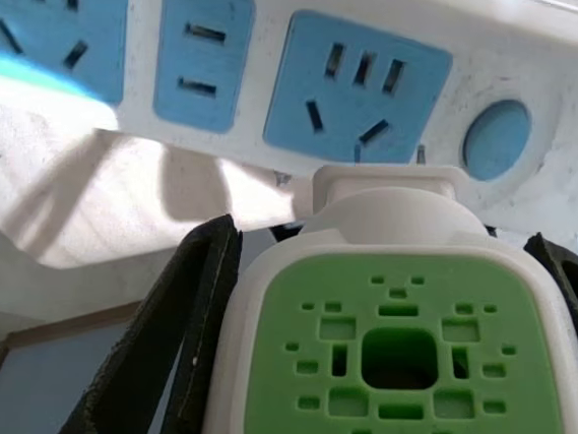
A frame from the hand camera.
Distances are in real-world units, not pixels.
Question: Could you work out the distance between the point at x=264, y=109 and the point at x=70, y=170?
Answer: About 9.1 centimetres, straight-line.

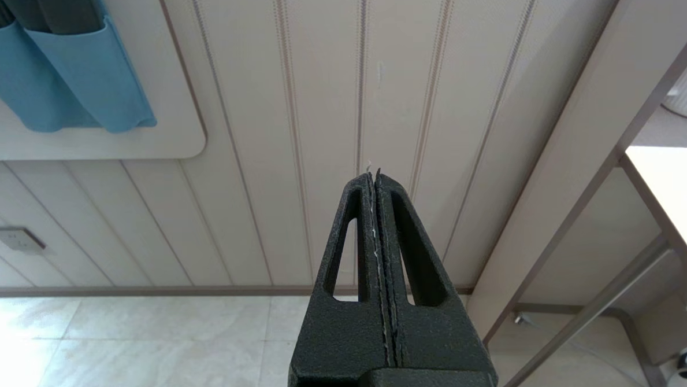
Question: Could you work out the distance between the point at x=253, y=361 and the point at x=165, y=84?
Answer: About 72.0 centimetres, straight-line.

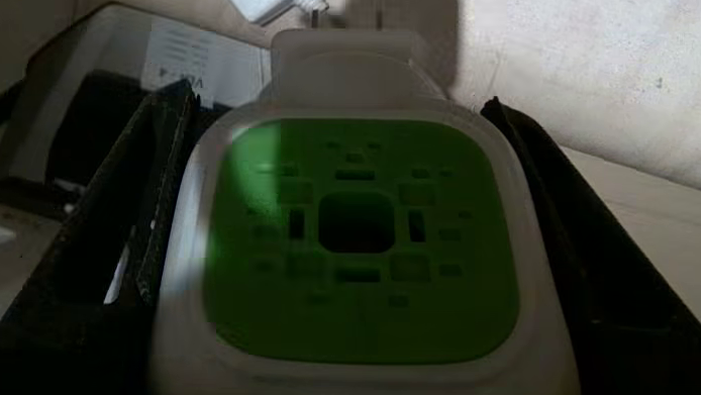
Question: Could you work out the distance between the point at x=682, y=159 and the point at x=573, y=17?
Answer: About 7.6 centimetres, straight-line.

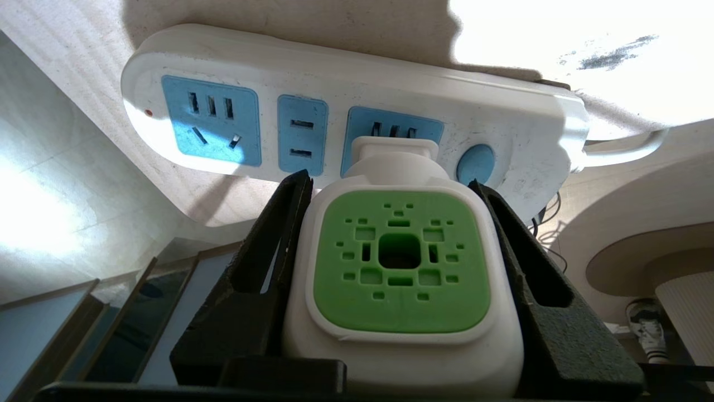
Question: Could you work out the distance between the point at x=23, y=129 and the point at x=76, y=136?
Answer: About 17.8 centimetres, straight-line.

